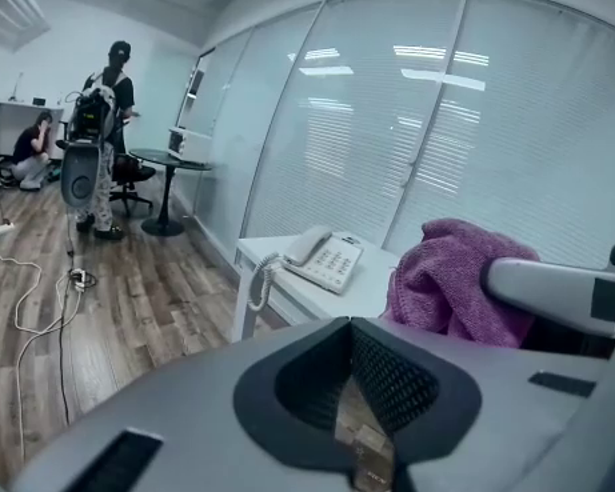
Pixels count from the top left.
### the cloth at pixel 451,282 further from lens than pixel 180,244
Nope.

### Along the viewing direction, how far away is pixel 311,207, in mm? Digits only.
1181

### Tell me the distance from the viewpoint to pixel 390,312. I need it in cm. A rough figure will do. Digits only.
14

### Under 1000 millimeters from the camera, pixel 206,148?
Nope.

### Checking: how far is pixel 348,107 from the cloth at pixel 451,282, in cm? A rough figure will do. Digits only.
116

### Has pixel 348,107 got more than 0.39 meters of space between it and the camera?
Yep.

